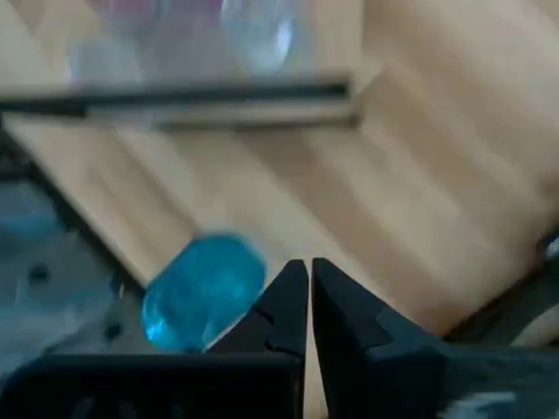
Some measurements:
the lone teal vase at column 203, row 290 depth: 27.5 cm
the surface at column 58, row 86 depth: 39.3 cm
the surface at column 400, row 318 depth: 6.8 cm
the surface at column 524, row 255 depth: 30.9 cm
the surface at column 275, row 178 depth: 35.1 cm
